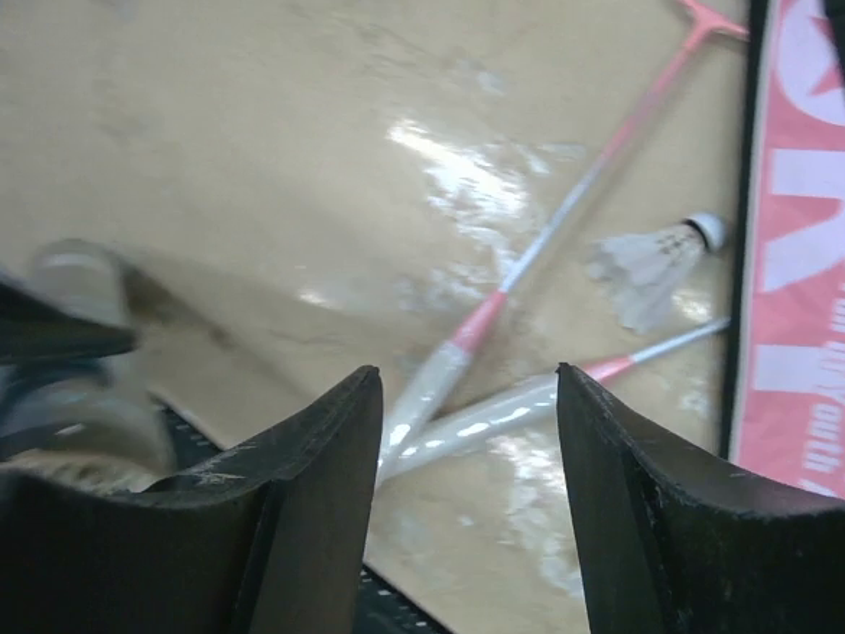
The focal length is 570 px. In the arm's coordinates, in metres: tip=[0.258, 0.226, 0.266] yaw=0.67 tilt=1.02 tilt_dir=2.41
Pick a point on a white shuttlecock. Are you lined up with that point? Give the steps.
White shuttlecock: at (643, 265)
Where the gripper would land, going straight down: (565, 377)
Error right in the image: about 0.051 m
Error up in the image: about 0.066 m
Image right, in the arm's axes = (cos(yaw), sin(yaw)) = (cos(0.67), sin(0.67)) = (0.784, 0.621)
Image up, in the arm's axes = (-sin(yaw), cos(yaw)) = (-0.621, 0.784)
Move = error right * image right + error up * image up = 0.051 * (0.784, 0.621) + 0.066 * (-0.621, 0.784) = (-0.001, 0.083) m
New position = tip + move = (0.258, 0.226) + (-0.001, 0.083) = (0.257, 0.309) m
Length of the move = sqrt((-0.001)^2 + 0.083^2) = 0.083 m
Lined up (within 0.02 m)? 0.083 >= 0.02, so no
